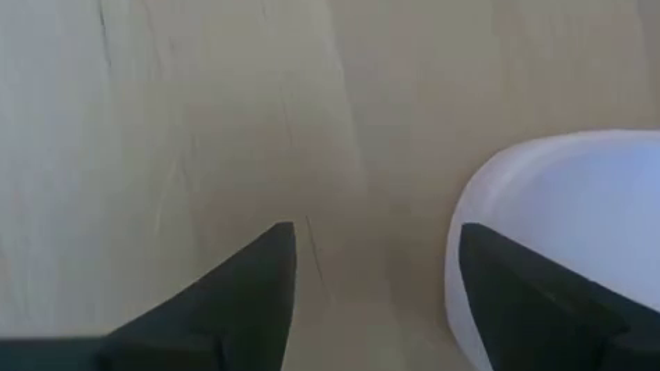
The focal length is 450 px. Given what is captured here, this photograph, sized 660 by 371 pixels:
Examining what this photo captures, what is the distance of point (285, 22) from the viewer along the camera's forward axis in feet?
0.384

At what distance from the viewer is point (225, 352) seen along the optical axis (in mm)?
61

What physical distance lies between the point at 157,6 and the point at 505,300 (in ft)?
0.343

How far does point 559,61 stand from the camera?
128 millimetres

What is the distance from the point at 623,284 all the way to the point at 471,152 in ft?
0.184

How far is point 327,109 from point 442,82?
3.3cm

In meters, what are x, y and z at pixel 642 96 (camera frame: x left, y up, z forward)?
(-0.094, 0.027, 0.132)

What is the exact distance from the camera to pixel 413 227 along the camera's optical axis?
0.125 m

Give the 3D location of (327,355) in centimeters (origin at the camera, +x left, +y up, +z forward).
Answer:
(0.1, -4.6, 12.4)

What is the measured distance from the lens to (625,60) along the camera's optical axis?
0.428 ft

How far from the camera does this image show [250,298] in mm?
71

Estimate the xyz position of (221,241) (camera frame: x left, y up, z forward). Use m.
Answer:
(0.028, -0.014, 0.119)

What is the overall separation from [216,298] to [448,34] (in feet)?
0.308

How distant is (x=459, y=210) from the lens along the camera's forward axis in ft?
0.411

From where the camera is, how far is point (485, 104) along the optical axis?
126mm

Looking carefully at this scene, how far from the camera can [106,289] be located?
11.6cm

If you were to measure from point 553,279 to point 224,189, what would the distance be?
79 mm

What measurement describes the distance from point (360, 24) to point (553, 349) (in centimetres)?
8.9
